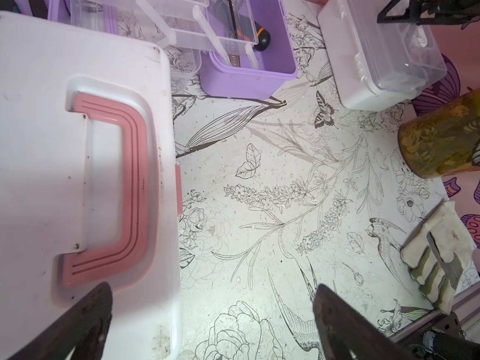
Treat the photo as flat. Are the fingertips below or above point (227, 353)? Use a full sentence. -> The fingertips appear above point (227, 353) in the photo.
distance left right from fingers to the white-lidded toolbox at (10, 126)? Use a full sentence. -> Compared with the fingertips, the white-lidded toolbox at (10, 126) sits off to the side by 13.5 cm left.
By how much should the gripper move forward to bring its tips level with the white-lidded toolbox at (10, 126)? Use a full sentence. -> The along-axis distance from the fingertips to the white-lidded toolbox at (10, 126) works out to 7.4 cm.
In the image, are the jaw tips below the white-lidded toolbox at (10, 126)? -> Yes.
